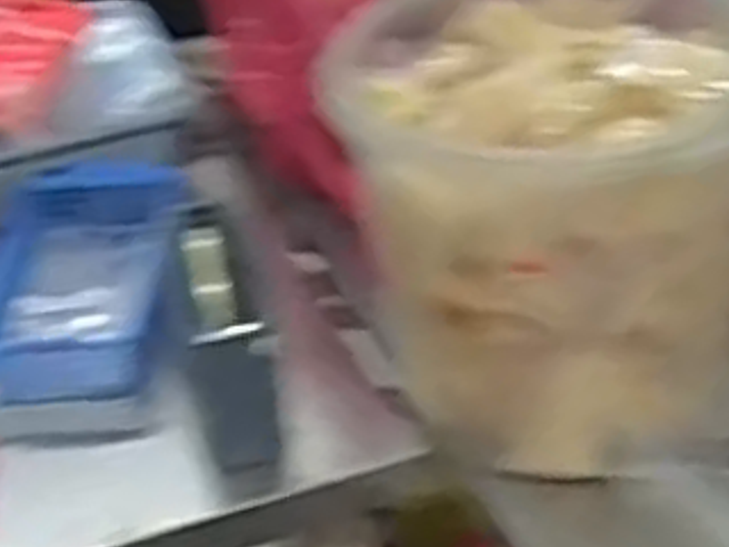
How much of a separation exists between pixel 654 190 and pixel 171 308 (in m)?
0.366

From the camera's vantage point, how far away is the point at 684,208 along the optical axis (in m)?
0.797

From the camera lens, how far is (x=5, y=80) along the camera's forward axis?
1166mm

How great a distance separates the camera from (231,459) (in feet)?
3.258

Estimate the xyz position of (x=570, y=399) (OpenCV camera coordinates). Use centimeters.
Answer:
(12.8, 7.8, 88.8)

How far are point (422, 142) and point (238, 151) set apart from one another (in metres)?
0.492

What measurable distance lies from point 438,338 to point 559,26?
22.4cm

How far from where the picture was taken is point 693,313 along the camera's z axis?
842 millimetres

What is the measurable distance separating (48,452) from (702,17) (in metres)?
0.538

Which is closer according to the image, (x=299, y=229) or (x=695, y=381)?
(x=695, y=381)

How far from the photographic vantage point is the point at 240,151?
129.6 centimetres

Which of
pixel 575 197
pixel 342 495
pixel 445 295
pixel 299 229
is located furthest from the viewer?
pixel 299 229

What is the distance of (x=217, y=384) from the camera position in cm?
99.4

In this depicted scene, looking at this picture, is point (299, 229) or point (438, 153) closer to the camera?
point (438, 153)

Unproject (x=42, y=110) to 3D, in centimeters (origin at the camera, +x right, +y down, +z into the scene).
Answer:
(-25.9, -13.1, 117.4)

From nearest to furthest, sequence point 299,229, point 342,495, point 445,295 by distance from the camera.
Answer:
point 445,295, point 342,495, point 299,229

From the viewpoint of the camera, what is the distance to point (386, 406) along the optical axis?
1.088 meters

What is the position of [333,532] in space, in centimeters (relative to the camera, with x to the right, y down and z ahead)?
(-2.2, 18.3, 101.7)

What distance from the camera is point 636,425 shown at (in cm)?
88.2

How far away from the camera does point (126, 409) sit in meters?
1.028

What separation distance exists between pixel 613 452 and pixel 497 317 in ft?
0.379

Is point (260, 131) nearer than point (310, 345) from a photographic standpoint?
No

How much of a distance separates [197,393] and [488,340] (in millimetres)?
220
